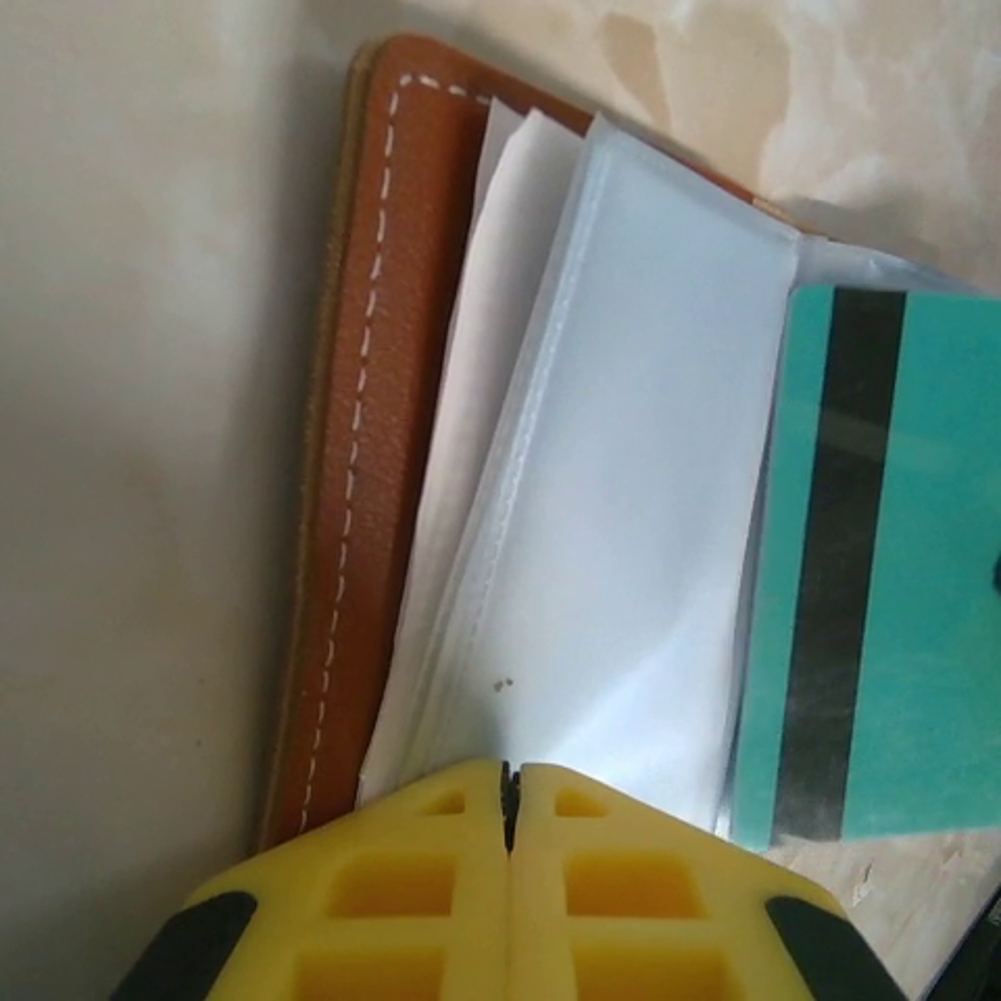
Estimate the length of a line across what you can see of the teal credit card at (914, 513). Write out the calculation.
True size ≈ 8.5 cm
Endpoints: (877, 835), (940, 296)
Size in the image = √((940 − 877)² + (835 − 296)²) = 543 px
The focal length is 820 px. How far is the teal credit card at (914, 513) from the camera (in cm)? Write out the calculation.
Depth = focal length × true size / size in the image = 820 × 8.5 / 543 = 12.8 cm
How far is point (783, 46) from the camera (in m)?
0.11
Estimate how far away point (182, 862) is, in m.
0.07
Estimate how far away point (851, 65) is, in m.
0.12
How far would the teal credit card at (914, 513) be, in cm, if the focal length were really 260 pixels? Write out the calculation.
Depth = focal length × true size / size in the image = 260 × 8.5 / 543 = 4.1 cm
